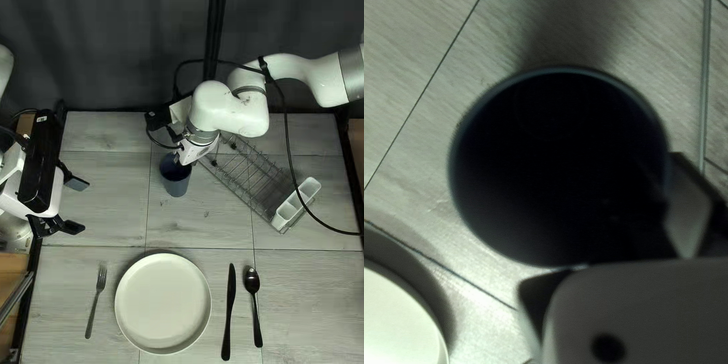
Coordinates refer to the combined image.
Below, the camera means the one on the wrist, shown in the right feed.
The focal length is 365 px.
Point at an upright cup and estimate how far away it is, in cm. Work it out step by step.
Position in the image: (470, 223)
Opposite edges: (448, 172), (668, 161)
Apparent size = sqrt((668 - 448)**2 + (172 - 161)**2) = 220 px
True size ~ 8.3 cm
Distance = focal length * true size / apparent size = 365 * 8.3 / 220 = 13.8 cm
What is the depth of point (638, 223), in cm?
11.6
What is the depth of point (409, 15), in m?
0.260
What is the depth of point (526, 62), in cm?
26.7
